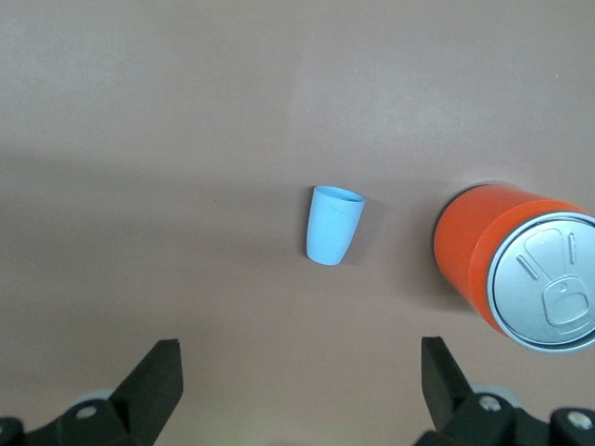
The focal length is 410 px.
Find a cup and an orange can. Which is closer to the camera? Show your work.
Cup: at (337, 207), depth ≈ 58.0 cm
Orange can: at (542, 268), depth ≈ 44.6 cm
Comparison: 44.6 < 58.0
Closer: orange can
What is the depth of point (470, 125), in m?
0.625
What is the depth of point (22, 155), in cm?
63.1
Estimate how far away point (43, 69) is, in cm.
61.1
